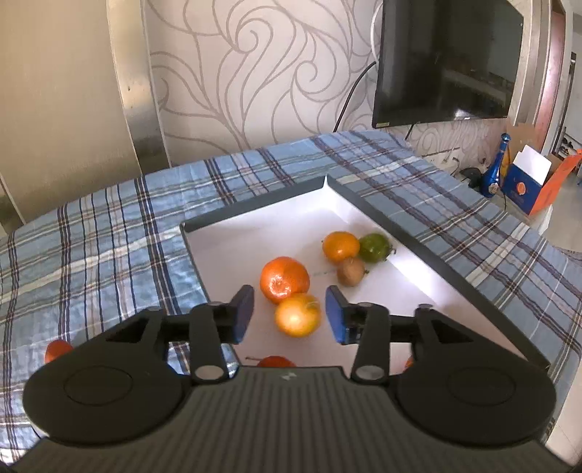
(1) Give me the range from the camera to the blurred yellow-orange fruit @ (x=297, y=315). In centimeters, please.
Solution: 17.4
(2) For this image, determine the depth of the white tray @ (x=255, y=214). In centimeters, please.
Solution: 28.1
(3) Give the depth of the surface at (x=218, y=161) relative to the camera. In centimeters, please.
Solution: 38.4
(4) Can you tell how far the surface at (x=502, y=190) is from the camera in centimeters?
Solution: 103.0
